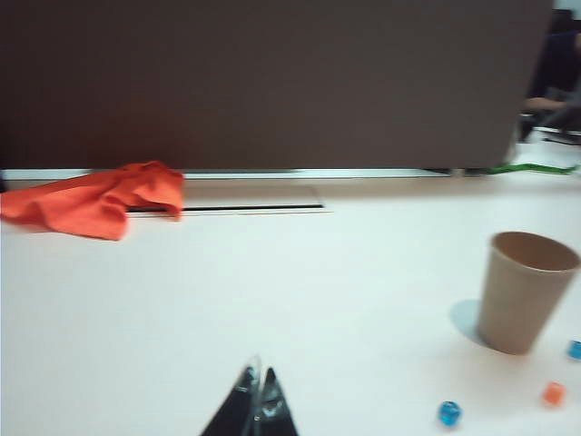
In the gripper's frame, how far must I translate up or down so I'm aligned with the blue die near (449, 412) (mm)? 182 millimetres down
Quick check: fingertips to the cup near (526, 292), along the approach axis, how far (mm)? 202 millimetres
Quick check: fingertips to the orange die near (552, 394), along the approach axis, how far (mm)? 150 millimetres
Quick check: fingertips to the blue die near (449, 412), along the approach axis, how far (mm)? 126 millimetres
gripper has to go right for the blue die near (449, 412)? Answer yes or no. Yes
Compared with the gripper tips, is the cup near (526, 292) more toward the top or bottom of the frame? Top
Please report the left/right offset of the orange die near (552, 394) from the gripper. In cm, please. 20.3 centimetres to the right
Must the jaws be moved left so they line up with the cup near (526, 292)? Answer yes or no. No
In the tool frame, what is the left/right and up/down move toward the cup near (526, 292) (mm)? 192 millimetres to the right / 135 millimetres down
